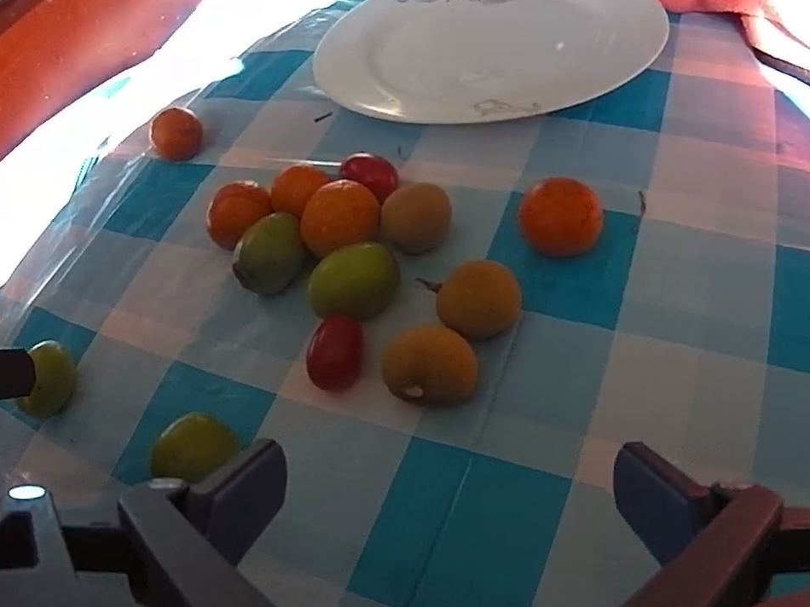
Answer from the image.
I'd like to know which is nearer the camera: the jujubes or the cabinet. I'd say the jujubes.
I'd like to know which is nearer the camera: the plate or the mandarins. I'd say the mandarins.
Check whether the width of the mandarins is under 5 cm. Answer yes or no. Yes.
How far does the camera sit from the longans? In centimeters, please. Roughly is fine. 20 cm.
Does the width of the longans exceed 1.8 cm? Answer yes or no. Yes.
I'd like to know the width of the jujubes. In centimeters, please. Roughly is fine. Looks like 4 cm.
